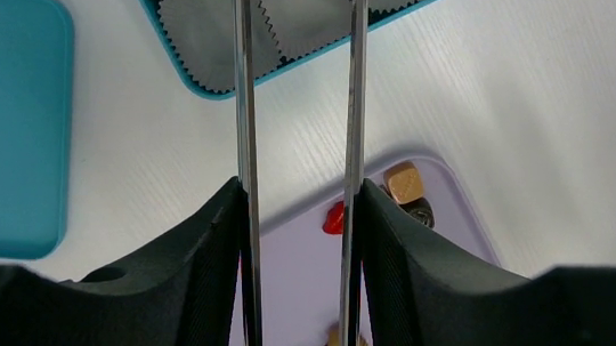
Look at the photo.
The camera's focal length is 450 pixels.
Prompt: How far forward must the end effector still travel before its fingertips come level with the teal lid seen at <1, 120> in inches?
Response: Looks like 5 inches.

Prompt: Align with the teal lid seen at <1, 120>: left or right?
Response: Hmm, left.

